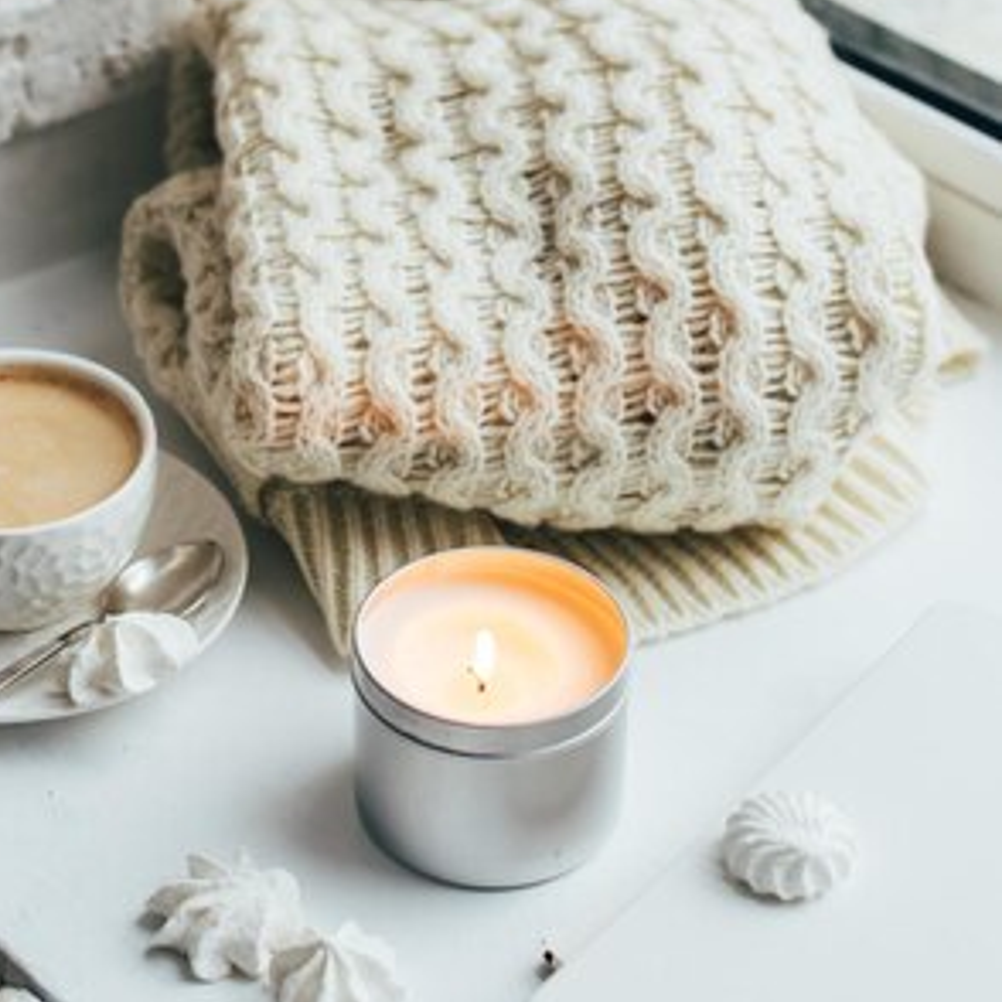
Relative to the camera, the silver spoon sits at a depth of 1.24 m.
Taking depth into account, the silver spoon seen at (120, 598) and the knitted blanket seen at (547, 274) are 0.17 m apart.
